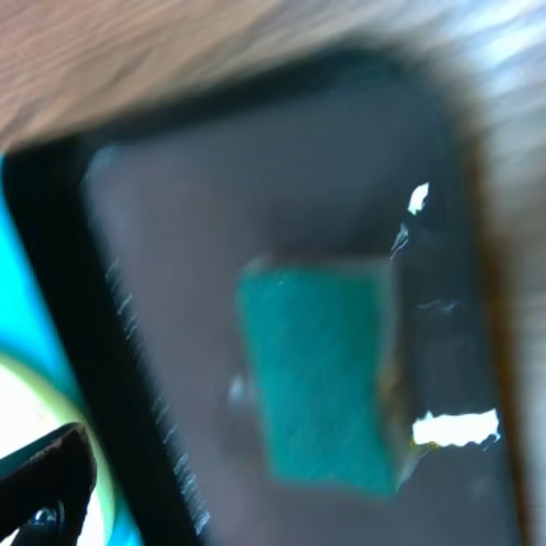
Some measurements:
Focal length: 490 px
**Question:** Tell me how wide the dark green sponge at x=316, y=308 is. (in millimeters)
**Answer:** about 51 millimeters

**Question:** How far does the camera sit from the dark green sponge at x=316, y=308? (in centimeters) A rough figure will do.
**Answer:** about 17 centimeters

